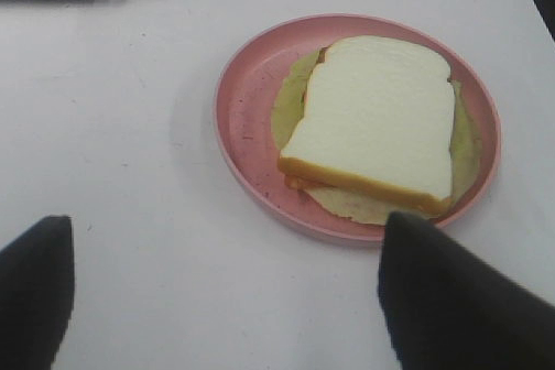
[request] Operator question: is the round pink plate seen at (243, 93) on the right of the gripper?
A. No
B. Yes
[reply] B
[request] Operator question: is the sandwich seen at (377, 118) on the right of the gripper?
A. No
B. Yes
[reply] B
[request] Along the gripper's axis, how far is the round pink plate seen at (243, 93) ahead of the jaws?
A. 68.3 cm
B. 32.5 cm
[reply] B
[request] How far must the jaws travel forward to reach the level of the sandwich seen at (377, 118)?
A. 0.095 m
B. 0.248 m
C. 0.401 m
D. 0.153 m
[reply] B
